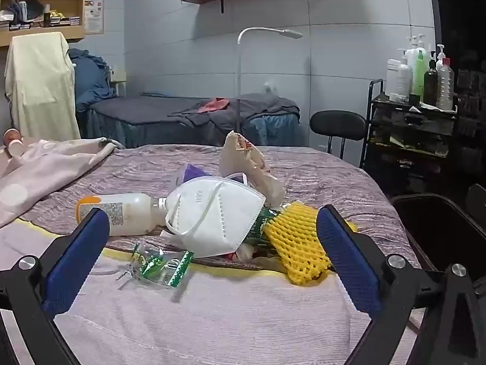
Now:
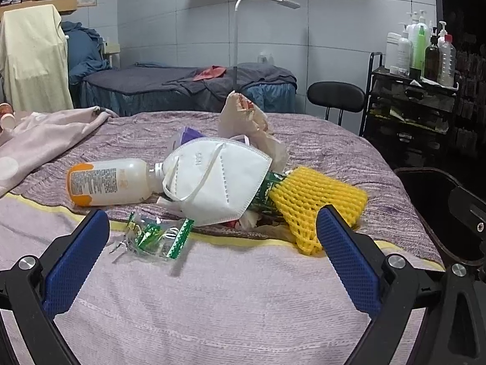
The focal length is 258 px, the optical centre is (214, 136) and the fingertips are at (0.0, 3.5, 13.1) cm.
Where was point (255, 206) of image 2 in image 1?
[251, 240]
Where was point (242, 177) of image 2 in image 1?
[238, 215]
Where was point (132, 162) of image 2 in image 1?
[138, 197]
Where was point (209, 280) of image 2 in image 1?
[207, 306]
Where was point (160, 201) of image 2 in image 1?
[163, 234]
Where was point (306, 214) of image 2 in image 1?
[297, 248]
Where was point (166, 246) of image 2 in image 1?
[168, 275]
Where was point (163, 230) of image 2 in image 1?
[165, 260]
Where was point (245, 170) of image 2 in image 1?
[241, 208]
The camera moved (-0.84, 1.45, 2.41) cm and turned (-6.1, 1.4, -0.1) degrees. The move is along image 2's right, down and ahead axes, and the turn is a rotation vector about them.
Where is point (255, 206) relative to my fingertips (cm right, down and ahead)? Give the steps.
In image 1: (251, 240)
Lens distortion: too large to triangulate
Estimated depth ~ 27.2 cm
Right of the camera ~ 4.4 cm
Down from the camera ~ 7.7 cm
From the fingertips = (right, down, depth) - fingertips = (4.4, 7.7, 27.2) - (0.0, 3.5, 13.1) = (4.4, 4.2, 14.1) cm
Between the fingers? no
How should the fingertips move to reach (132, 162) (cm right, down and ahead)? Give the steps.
In image 1: (138, 197)
Lens distortion: small
Corrected for the turn = (138, 197) rotated by (6.1, -1.4, 0.1) degrees = (133, 169)
Shift in y = 169 - 162 = 7 px, too small to triangulate
Estimated depth ~ 32.2 cm
Right of the camera ~ -10.7 cm
Down from the camera ~ 3.5 cm
From the fingertips = (right, down, depth) - fingertips = (-10.7, 3.5, 32.2) - (0.0, 3.5, 13.1) = (-10.7, 0.0, 19.1) cm
Between the fingers? no
